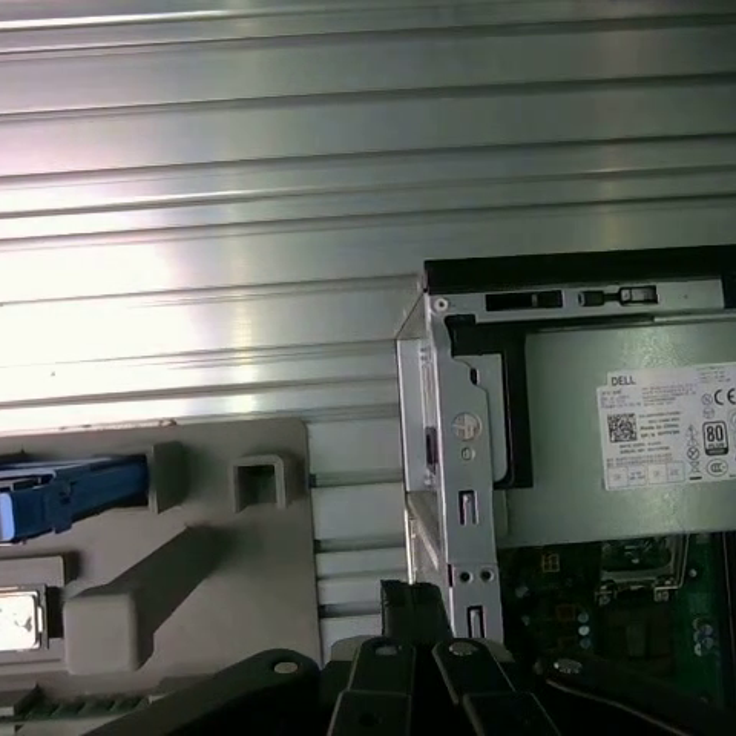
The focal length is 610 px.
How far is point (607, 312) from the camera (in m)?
0.210
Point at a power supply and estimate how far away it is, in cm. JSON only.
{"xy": [681, 445], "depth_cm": 21.8}
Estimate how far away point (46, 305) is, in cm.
37.5
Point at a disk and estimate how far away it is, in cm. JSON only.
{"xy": [14, 497], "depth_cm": 20.9}
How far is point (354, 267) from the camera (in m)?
0.380
